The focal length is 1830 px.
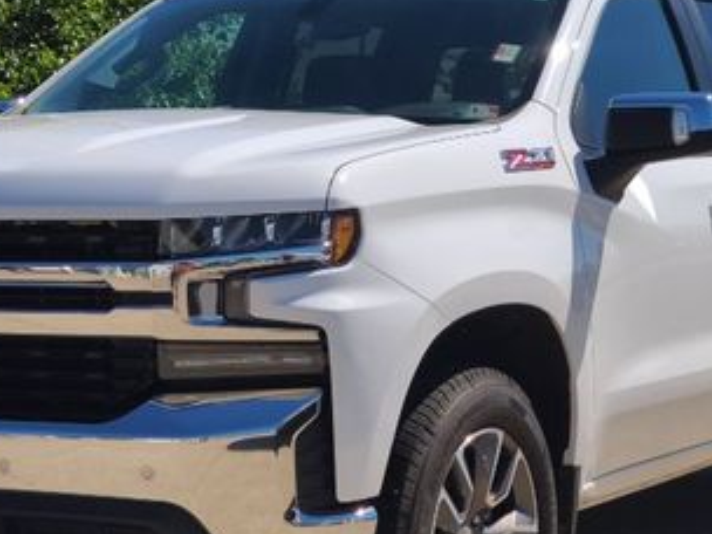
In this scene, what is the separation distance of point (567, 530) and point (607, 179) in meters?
0.95

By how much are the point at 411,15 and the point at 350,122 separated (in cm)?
81

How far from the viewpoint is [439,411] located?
419 cm

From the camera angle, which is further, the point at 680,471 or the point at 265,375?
the point at 680,471

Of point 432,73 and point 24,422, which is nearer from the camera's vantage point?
point 24,422

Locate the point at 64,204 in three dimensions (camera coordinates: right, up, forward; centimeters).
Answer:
(-62, 13, 389)

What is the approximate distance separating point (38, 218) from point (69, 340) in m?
0.27

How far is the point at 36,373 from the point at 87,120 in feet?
3.52

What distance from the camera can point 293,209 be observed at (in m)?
3.92

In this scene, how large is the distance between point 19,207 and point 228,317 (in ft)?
1.68

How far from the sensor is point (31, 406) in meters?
3.97

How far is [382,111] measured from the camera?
4.92m

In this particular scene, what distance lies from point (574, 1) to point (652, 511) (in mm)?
2722

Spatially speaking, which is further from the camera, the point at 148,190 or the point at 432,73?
the point at 432,73

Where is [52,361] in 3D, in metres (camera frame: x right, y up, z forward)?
(-0.65, -0.20, 3.95)

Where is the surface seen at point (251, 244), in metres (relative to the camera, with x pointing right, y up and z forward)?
(-0.22, 0.05, 3.90)

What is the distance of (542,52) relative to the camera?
5019mm

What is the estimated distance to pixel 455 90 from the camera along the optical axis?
16.3ft

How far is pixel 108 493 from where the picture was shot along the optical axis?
382 cm

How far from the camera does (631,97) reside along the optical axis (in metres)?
4.93

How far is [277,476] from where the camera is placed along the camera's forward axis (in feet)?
12.6
